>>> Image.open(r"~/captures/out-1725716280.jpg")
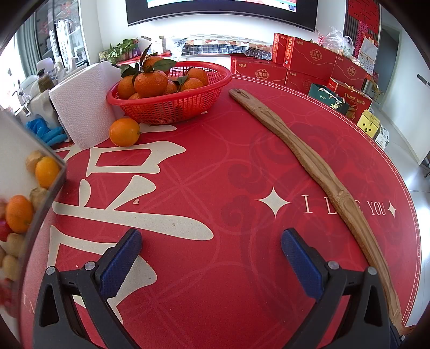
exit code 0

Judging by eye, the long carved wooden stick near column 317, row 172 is 14 cm from the camera.
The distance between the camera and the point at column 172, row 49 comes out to 108 cm.
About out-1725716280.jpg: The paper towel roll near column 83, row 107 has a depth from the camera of 13 cm.
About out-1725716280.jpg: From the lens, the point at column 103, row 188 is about 14 cm away.
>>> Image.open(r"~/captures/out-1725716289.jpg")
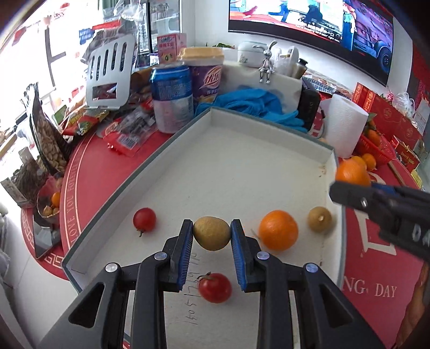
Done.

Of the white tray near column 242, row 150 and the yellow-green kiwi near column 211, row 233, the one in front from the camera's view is the yellow-green kiwi.
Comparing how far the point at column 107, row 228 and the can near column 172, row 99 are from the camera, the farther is the can near column 172, row 99.
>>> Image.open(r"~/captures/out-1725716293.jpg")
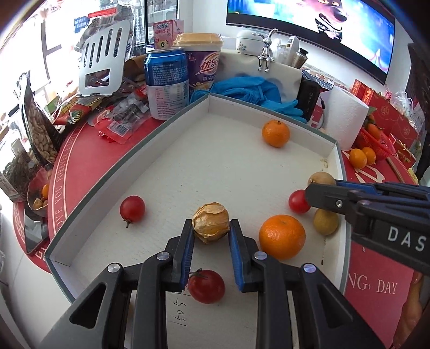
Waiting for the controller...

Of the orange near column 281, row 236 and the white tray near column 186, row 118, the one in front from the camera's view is the orange.
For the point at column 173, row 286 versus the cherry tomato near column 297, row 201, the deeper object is the cherry tomato near column 297, row 201.
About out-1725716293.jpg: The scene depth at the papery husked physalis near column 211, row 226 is 10 cm.
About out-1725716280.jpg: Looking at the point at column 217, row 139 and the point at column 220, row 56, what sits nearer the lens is the point at column 217, row 139.
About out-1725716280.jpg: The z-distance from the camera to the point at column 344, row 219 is 11 cm.
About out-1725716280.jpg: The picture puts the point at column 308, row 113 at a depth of 22 cm.
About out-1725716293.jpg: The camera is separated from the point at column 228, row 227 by 11 cm.
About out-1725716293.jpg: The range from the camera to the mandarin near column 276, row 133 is 18 cm.
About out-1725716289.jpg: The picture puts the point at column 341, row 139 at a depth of 21 cm.
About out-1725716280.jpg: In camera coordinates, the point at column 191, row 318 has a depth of 8 cm.
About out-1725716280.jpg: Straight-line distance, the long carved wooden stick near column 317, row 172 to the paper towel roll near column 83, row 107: 26 cm.
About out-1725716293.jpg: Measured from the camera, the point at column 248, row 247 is 9 cm away.
